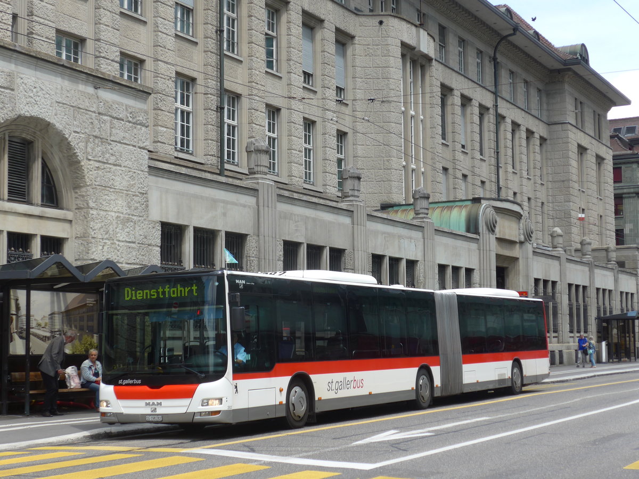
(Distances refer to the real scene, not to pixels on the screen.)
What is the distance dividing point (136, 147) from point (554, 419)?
36.6 ft

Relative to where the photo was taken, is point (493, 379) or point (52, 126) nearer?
point (52, 126)

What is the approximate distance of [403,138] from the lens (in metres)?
41.2

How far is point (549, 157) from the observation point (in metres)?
60.3

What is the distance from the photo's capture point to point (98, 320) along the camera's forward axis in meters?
20.0

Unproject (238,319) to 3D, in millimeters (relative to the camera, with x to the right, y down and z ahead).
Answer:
(-1264, 1239, 14055)

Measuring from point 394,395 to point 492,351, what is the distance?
238 inches

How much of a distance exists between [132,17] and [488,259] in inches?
796

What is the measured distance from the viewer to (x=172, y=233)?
910 inches

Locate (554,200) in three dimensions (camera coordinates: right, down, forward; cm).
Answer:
(1579, -263, 6075)

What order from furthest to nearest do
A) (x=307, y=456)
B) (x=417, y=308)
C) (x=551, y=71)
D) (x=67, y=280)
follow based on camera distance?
1. (x=551, y=71)
2. (x=417, y=308)
3. (x=67, y=280)
4. (x=307, y=456)

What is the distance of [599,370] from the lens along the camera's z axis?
42125mm

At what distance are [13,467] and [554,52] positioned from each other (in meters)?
53.2

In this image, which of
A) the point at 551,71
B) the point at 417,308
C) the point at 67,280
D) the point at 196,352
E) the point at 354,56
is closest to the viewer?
the point at 196,352

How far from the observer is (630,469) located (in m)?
10.5

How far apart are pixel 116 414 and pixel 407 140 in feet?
95.8

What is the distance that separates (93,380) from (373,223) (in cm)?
1532

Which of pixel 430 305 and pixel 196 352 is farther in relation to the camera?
pixel 430 305

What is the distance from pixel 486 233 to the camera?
40.2m

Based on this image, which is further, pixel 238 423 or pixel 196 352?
pixel 238 423

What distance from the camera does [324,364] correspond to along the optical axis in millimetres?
16734

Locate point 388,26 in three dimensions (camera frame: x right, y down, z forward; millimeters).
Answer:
(3013, -9294, 39438)

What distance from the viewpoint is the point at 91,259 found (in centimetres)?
1978
